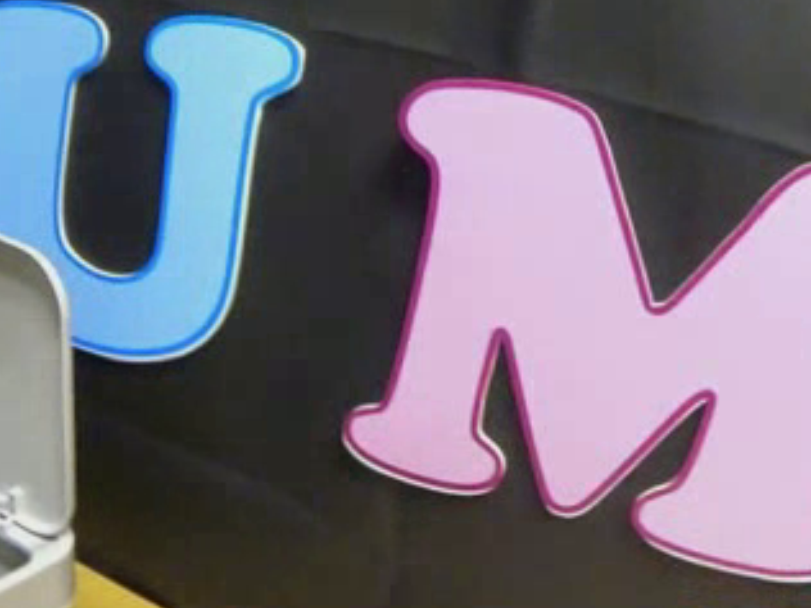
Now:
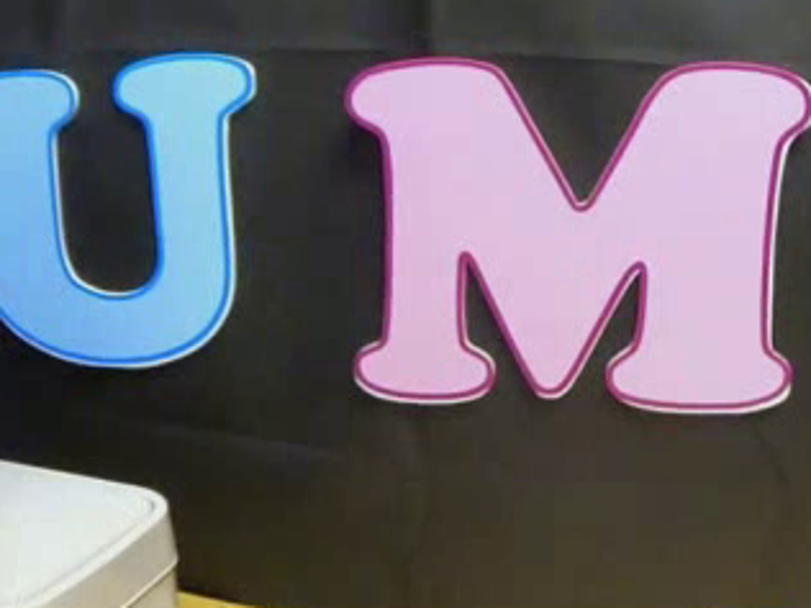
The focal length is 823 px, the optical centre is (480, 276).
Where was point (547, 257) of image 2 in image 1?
[600, 357]
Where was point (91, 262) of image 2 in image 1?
[84, 232]
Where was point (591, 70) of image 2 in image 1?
[707, 140]
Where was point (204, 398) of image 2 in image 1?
[174, 409]
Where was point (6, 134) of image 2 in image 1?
[27, 70]
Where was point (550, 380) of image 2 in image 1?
[567, 497]
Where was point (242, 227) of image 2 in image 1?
[254, 233]
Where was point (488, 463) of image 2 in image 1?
[474, 566]
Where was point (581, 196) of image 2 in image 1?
[660, 294]
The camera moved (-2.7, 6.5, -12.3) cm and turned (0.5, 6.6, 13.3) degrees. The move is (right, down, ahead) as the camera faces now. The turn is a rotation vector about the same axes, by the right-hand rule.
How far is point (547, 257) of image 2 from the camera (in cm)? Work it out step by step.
Same point in image 1: (600, 357)
Lens distortion: too large to triangulate
Depth: about 62.3 cm
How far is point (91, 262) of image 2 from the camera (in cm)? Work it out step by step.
Same point in image 1: (84, 232)
Lens distortion: too large to triangulate
Depth: about 68.2 cm
